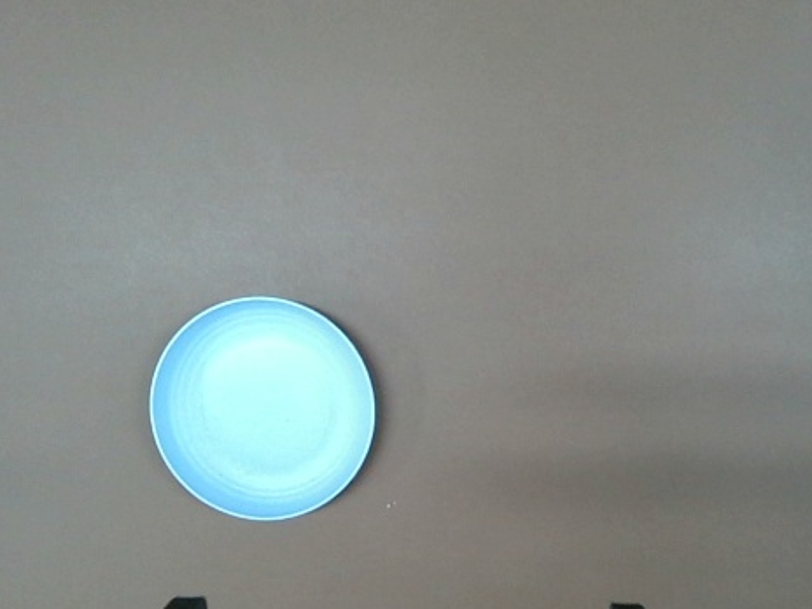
What does the blue plate at column 265, row 408 measure across?
A) 200 millimeters
B) 322 millimeters
Answer: A
